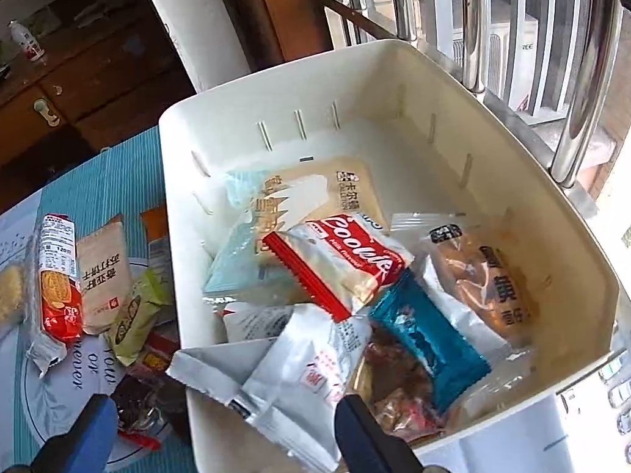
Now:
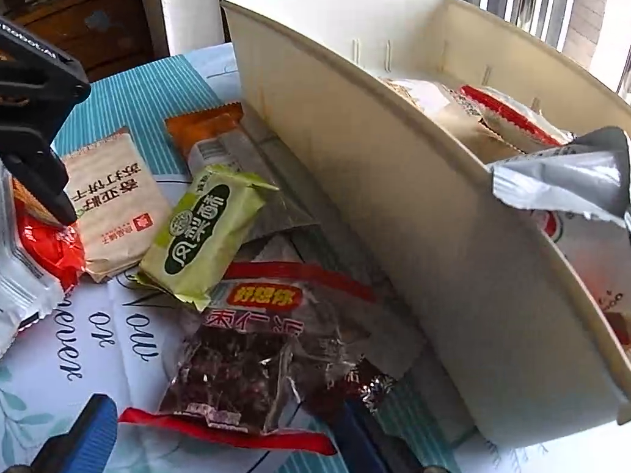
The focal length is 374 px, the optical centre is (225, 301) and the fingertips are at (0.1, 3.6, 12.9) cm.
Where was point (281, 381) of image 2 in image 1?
[143, 411]
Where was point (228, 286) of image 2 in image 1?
[146, 350]
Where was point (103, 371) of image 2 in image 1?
[91, 387]
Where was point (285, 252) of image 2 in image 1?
[175, 333]
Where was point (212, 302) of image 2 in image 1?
[137, 359]
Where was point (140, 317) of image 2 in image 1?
[110, 359]
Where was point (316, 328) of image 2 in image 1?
[169, 384]
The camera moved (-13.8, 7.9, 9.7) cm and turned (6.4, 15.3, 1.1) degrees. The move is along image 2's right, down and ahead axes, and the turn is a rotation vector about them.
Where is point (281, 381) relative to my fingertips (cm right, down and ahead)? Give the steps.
In image 1: (143, 411)
Lens distortion: small
Without the rotation = (143, 411) rotated by (-6.4, -15.3, -1.1) degrees = (25, 476)
Shift in x = 25 - 281 = -256 px
Pixels from centre = 25 - 225 = -200 px
Depth = (focal length × move right - pixels from centre × move ahead) / shift = (374 × (-13.8) - (-200) × 9.7) / (-256) = (-5161.2 - (-1940)) / (-256) = -3221.2 / (-256) = 12.6 cm
Right of the camera = (x - centre x) × depth / focal length = (281 - 225) × 12.6 / 374 = 1.9 cm
Down from the camera = (y - centre y) × depth / focal length = (381 - 301) × 12.6 / 374 = 2.7 cm
From the fingertips = (right, down, depth) - fingertips = (1.9, 2.7, 12.6) - (0.1, 3.6, 12.9) = (1.8, -0.9, -0.3) cm
Would the fingertips close on that exact spot? yes
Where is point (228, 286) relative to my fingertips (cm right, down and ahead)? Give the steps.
In image 1: (146, 350)
Lens distortion: small
Without the rotation = (146, 350) rotated by (-6.4, -15.3, -1.1) degrees = (31, 404)
Shift in x = 31 - 228 = -197 px
Pixels from centre = 31 - 225 = -194 px
Depth = (focal length × move right - pixels from centre × move ahead) / shift = (374 × (-13.8) - (-194) × 9.7) / (-197) = (-5161.2 - (-1881.8)) / (-197) = -3279.4 / (-197) = 16.6 cm
Right of the camera = (x - centre x) × depth / focal length = (228 - 225) × 16.6 / 374 = 0.1 cm
Down from the camera = (y - centre y) × depth / focal length = (286 - 301) × 16.6 / 374 = -0.7 cm
From the fingertips = (right, down, depth) - fingertips = (0.1, -0.7, 16.6) - (0.1, 3.6, 12.9) = (0.0, -4.3, 3.7) cm
Would the fingertips close on that exact spot? no
